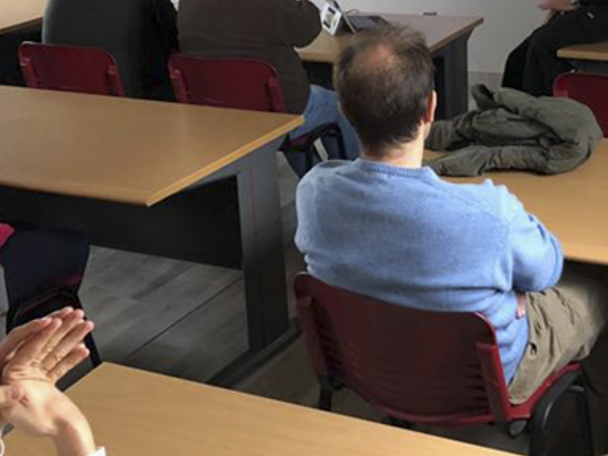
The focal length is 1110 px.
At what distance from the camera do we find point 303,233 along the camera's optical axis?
2236 millimetres

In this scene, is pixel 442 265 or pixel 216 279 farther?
pixel 216 279

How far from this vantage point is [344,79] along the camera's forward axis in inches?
86.0

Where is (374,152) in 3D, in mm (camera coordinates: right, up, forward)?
(140, 149, 2184)

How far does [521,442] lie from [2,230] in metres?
1.48

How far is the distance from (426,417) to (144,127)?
1451 mm

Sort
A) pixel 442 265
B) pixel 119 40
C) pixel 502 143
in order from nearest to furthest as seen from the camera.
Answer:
1. pixel 442 265
2. pixel 502 143
3. pixel 119 40

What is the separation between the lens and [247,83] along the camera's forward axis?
12.7ft

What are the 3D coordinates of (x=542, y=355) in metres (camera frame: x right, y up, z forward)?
(0.50, -0.26, 2.28)

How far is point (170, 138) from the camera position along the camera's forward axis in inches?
126

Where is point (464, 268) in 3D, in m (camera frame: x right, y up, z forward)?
(0.30, -0.07, 2.05)

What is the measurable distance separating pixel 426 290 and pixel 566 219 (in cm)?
55

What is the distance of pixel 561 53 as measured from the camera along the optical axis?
13.1ft

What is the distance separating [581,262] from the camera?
7.91 feet

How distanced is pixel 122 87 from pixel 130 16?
29 cm

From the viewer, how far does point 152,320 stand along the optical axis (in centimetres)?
378

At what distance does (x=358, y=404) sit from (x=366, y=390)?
0.78 m

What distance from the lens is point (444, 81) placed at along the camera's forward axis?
4.63m

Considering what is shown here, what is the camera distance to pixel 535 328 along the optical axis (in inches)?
90.8

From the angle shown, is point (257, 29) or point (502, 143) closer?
point (502, 143)

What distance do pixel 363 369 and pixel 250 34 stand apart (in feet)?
6.86

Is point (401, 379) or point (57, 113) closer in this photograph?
point (401, 379)

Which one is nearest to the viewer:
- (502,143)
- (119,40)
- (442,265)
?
(442,265)
